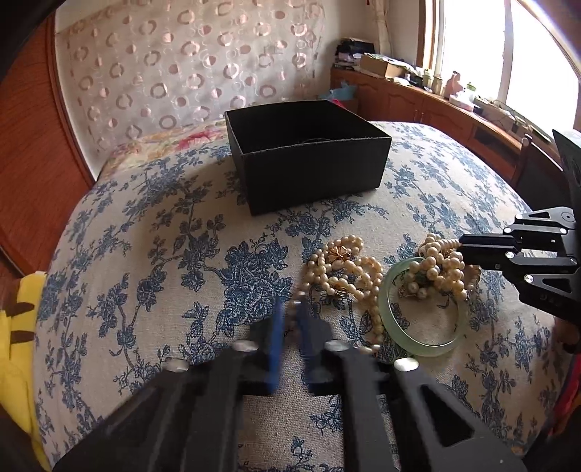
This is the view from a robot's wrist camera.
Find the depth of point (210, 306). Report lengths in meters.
Its depth is about 0.13 m.
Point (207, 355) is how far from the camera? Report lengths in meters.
That's 0.11 m.
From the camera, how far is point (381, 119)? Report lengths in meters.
Around 1.45 m.
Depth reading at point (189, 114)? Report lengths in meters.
Approximately 1.57 m.
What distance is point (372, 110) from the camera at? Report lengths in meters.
Somewhere near 1.49 m.
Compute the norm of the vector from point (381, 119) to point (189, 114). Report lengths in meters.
About 1.62 m, straight-line.
